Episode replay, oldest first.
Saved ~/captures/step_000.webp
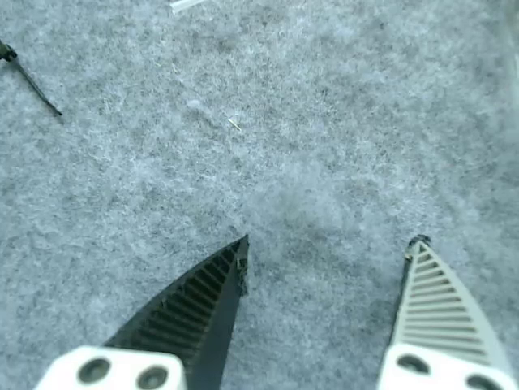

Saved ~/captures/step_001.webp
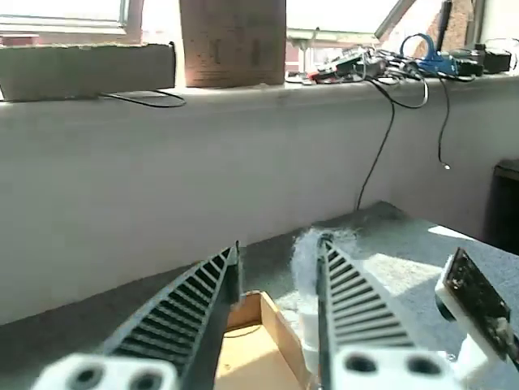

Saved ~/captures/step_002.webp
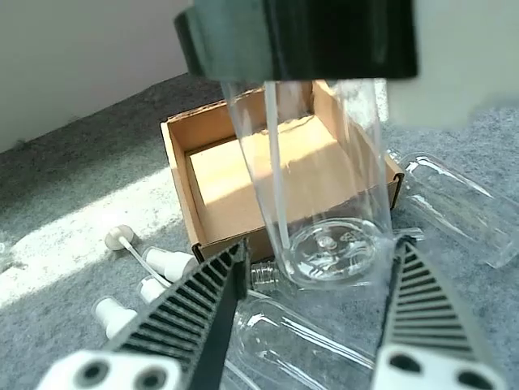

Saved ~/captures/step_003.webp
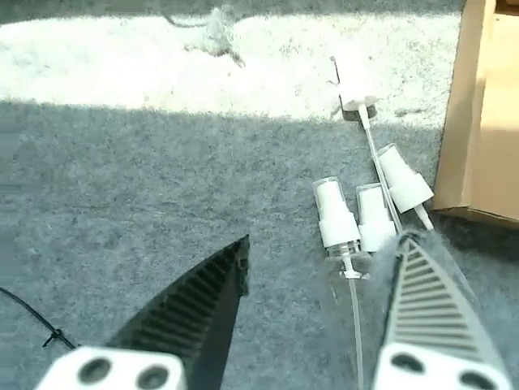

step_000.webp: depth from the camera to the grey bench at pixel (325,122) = 131 mm
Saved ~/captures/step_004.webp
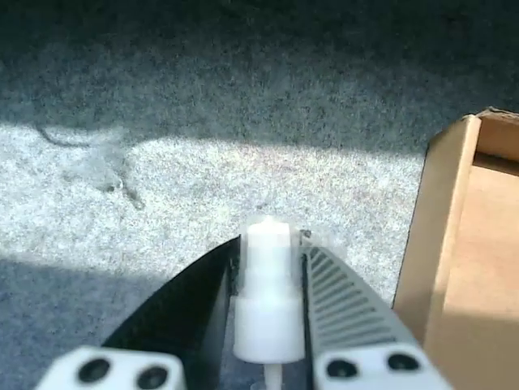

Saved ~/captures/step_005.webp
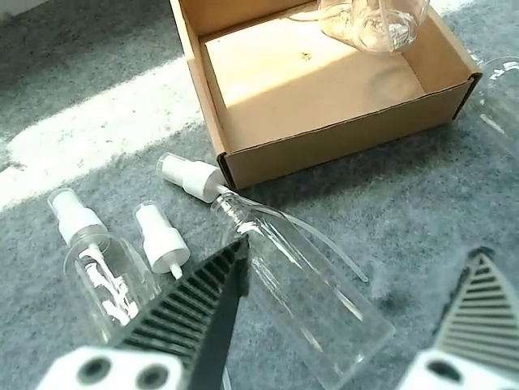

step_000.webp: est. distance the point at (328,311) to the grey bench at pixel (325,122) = 67 mm
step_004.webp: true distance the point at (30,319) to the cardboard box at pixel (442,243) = 206 mm
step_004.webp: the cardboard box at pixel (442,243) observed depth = 155 mm
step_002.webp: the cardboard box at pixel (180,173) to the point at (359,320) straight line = 171 mm
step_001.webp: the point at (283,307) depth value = 478 mm
